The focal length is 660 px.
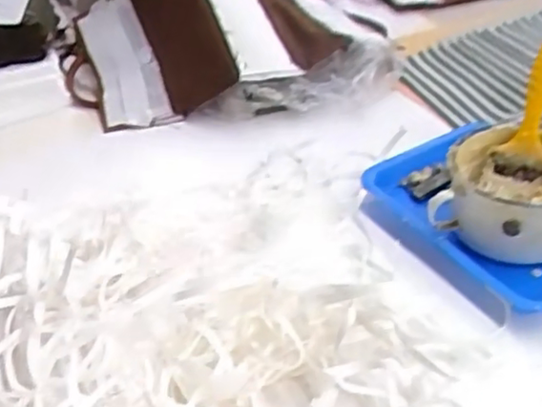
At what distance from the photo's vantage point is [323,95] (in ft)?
3.06

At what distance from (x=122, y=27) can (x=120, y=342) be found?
2.014 ft

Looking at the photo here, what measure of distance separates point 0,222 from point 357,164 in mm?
411

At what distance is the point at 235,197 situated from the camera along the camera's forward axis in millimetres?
714

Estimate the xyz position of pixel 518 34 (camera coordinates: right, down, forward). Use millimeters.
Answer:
(400, -272, 1047)

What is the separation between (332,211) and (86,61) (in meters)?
0.56

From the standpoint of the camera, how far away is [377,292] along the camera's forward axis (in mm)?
529

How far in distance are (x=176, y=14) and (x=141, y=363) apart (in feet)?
2.03

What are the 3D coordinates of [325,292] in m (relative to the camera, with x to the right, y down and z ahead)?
(0.046, 0.075, 0.551)

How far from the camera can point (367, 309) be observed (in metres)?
0.54

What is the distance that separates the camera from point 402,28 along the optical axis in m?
1.13

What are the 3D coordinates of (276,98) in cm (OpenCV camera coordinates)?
(0.8, -14.8, 93.5)

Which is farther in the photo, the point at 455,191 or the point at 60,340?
the point at 455,191

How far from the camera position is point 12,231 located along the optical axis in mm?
699

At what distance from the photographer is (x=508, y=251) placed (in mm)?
656

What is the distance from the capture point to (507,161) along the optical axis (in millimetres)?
704

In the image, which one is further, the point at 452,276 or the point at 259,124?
the point at 259,124

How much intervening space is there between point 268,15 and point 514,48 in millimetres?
395

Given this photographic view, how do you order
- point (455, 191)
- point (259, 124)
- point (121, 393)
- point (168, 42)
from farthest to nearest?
1. point (168, 42)
2. point (259, 124)
3. point (455, 191)
4. point (121, 393)

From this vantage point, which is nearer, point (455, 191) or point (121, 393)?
point (121, 393)

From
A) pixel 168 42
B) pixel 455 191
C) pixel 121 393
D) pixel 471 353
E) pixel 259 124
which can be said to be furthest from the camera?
pixel 168 42

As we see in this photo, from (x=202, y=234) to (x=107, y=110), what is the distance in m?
0.42

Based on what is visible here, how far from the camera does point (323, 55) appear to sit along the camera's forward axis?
0.96 m
